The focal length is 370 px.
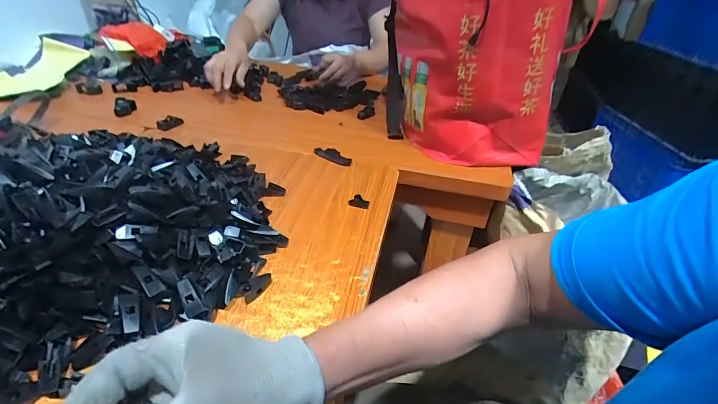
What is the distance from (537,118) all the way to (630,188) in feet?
4.730

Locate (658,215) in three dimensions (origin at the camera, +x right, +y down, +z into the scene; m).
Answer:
(0.192, 0.009, 0.239)

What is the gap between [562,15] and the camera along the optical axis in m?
0.601

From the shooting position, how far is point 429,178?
677 mm

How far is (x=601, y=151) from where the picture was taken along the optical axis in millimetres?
852

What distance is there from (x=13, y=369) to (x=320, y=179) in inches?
16.66

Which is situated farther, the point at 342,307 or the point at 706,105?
the point at 706,105

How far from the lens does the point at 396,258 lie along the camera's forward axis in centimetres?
137.7

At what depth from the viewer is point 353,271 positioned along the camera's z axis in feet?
1.526

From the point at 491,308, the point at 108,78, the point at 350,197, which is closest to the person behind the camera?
the point at 491,308

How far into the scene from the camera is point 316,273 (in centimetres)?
46.0

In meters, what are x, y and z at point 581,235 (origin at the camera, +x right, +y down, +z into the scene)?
(0.167, 0.025, 0.280)

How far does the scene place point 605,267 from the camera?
0.842ft

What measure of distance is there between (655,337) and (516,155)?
49.0 centimetres

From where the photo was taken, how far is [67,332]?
14.52 inches

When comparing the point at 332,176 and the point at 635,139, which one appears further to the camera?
the point at 635,139

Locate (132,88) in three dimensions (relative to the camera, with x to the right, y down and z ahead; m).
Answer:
(-0.536, -0.268, 0.881)

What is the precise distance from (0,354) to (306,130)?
1.849 ft

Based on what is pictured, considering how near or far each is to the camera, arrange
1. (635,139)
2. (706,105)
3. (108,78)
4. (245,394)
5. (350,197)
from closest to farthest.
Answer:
(245,394), (350,197), (108,78), (706,105), (635,139)

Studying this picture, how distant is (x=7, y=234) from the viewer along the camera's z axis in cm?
33.4

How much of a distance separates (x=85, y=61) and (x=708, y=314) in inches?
48.51

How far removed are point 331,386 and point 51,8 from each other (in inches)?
55.47

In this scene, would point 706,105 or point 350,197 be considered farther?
point 706,105
